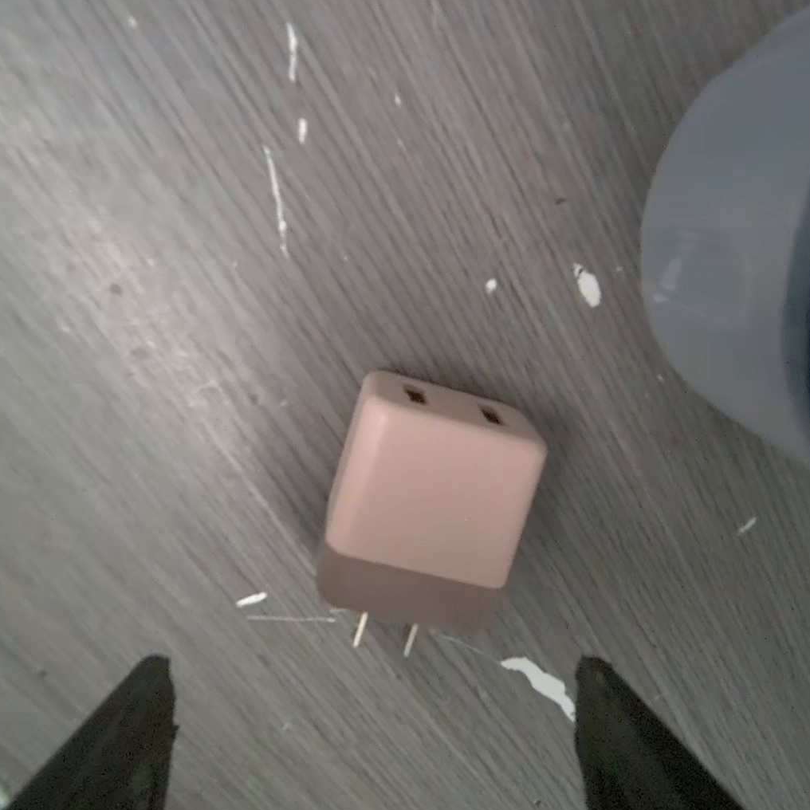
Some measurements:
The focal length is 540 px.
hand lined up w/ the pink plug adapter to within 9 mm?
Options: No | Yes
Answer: No
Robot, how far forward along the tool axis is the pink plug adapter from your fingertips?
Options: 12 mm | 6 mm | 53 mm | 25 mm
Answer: 25 mm
